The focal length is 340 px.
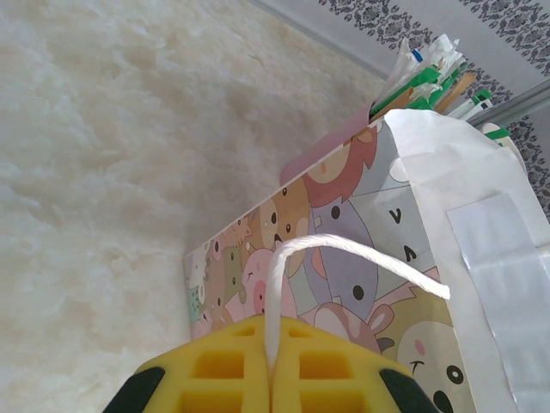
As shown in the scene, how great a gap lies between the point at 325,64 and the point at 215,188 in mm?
348

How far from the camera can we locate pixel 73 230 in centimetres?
30.4

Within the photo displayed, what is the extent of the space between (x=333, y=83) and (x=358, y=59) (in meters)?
0.132

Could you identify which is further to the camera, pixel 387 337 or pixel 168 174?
pixel 168 174

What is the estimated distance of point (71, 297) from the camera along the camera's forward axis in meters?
0.286

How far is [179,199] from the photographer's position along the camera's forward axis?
0.368 metres

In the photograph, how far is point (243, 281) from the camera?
0.241 metres

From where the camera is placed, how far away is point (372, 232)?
0.474 feet

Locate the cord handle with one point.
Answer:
(346, 244)

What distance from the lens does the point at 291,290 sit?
7.20 inches

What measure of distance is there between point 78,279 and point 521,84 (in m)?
0.929

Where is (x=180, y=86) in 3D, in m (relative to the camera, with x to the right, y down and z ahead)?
(-0.110, -0.152, 0.418)

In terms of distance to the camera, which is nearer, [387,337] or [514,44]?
[387,337]

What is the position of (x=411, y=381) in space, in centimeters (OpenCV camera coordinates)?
(2.6, 3.1, 6.1)

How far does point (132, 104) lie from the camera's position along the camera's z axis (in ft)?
1.232

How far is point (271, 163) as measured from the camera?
455 mm

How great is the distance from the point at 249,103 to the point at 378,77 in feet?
1.170

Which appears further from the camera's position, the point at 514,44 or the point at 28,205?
the point at 514,44
